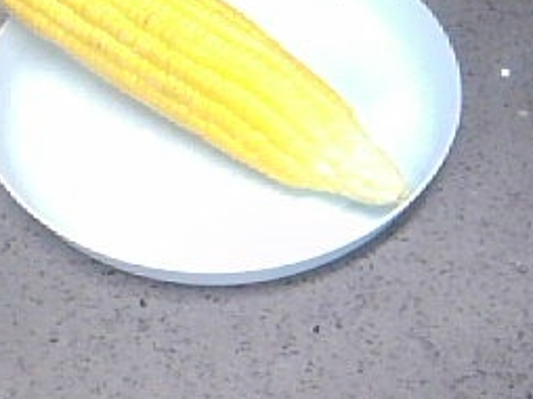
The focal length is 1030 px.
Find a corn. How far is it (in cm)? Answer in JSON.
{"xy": [133, 17], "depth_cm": 36.5}
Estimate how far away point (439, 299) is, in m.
0.361
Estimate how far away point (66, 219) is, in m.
0.369
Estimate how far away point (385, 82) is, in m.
0.413
